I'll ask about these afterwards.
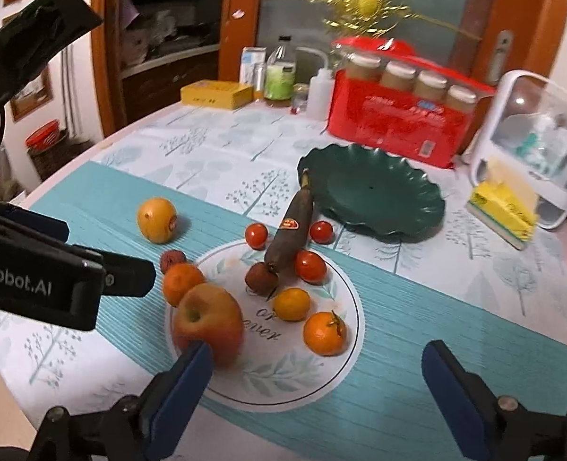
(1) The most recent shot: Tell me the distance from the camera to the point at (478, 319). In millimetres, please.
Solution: Approximately 279 mm.
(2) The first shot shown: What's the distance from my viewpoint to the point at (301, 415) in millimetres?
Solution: Approximately 204 mm.
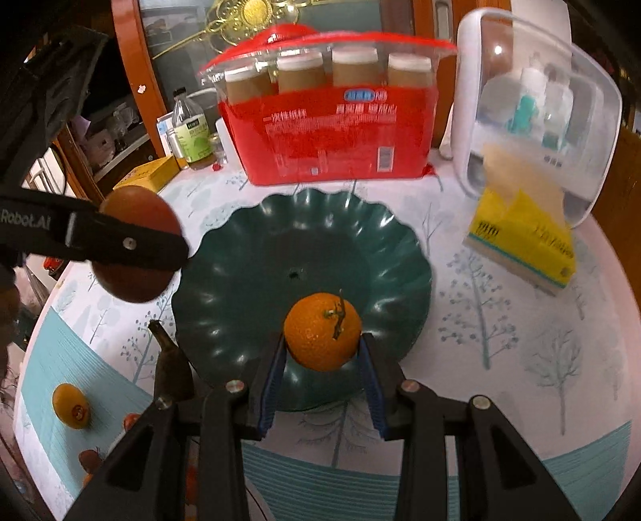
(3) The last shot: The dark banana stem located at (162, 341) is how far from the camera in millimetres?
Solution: Approximately 157 mm.
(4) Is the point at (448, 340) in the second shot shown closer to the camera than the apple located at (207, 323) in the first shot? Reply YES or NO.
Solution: YES.
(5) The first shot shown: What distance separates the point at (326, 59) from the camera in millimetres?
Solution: Approximately 585 mm.
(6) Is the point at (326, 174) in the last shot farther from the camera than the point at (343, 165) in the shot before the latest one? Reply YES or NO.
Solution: NO.
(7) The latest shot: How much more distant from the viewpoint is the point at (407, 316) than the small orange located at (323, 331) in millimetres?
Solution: Approximately 73 mm.
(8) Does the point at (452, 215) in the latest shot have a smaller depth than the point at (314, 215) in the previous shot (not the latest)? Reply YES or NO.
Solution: YES.
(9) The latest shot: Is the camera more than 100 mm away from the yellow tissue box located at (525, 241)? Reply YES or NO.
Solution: YES.
